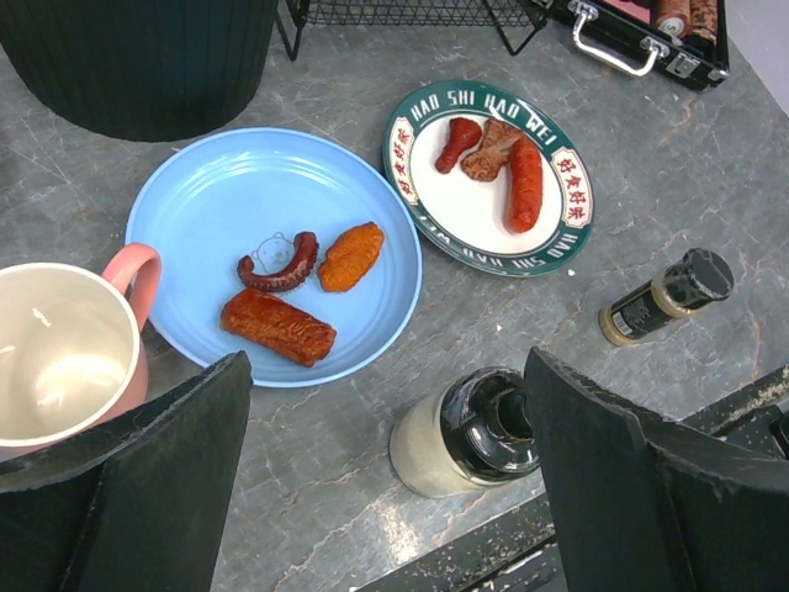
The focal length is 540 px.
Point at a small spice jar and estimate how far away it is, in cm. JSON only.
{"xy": [693, 284], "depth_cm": 36.7}
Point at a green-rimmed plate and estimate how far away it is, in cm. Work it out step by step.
Position in the image: (457, 204)
Opposite edges: (399, 106), (578, 249)
Apparent span = √((578 − 399)² + (249 − 106)²) = 229 px
Real span ≈ 19.7 cm
Depth = focal length × real span ÷ apparent span = 540 × 19.7 ÷ 229 = 46.5 cm
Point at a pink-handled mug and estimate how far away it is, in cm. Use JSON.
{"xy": [32, 360], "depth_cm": 28.3}
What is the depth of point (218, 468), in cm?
11.9
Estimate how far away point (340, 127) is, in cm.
45.7
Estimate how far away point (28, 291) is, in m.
0.245
